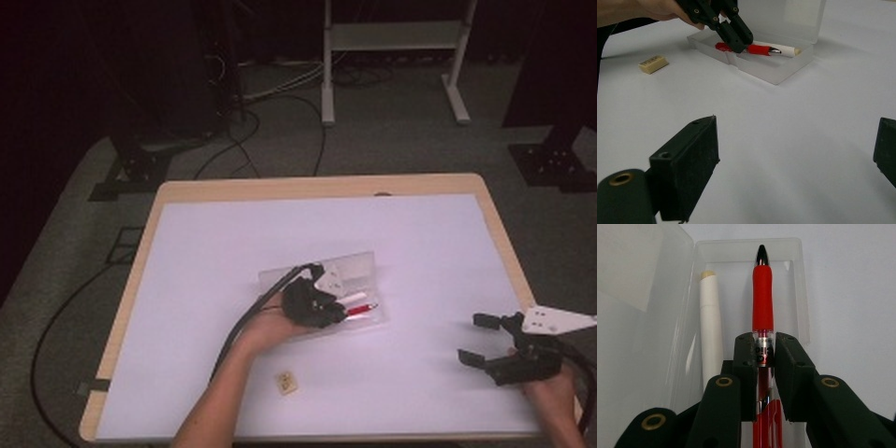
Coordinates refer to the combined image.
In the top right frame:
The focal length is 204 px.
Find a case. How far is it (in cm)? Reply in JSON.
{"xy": [774, 74], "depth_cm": 21.9}
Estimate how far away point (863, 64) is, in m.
0.23
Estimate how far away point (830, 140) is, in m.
0.16
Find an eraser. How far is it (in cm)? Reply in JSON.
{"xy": [652, 65], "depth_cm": 29.3}
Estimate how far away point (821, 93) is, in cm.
20.3
